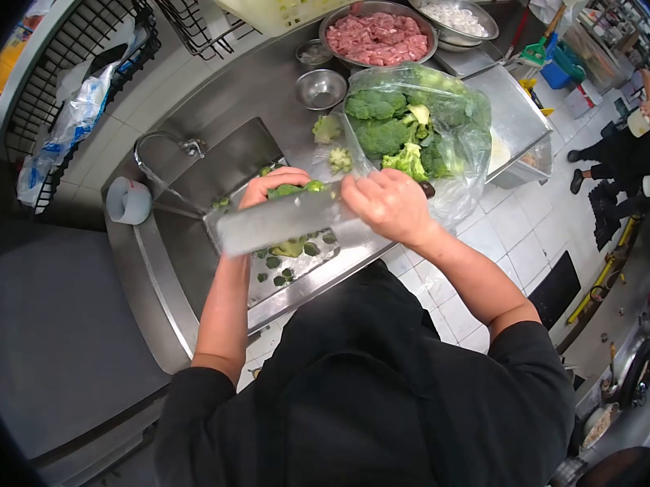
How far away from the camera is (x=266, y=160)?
3.401 ft

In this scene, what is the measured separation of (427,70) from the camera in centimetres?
45.1

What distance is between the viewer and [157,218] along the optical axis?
29.59 inches

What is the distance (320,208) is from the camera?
31.0 centimetres

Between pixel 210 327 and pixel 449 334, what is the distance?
56.83 inches

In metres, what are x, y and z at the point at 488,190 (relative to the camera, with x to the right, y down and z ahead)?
(1.066, -0.343, 1.353)

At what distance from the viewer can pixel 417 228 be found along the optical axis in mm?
321

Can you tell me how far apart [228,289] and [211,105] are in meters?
0.707

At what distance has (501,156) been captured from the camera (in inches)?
22.36

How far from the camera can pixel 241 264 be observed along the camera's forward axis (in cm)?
37.7

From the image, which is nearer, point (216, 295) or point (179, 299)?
point (216, 295)

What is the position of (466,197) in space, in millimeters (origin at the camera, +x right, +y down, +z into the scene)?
(299, -96, 460)

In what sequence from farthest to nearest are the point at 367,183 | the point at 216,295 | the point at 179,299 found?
the point at 179,299, the point at 216,295, the point at 367,183

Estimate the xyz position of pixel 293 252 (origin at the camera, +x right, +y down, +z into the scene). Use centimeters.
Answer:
(-4.5, 1.3, 36.1)

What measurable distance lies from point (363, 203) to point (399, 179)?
0.213 feet

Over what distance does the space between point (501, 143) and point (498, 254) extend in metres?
1.014

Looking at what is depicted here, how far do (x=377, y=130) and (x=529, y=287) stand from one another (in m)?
1.587

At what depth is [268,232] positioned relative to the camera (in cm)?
27.1

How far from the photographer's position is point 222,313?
36.8 centimetres

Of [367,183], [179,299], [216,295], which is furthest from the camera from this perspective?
[179,299]

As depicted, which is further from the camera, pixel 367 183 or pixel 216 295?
pixel 216 295

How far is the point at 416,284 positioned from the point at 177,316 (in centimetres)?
128.0
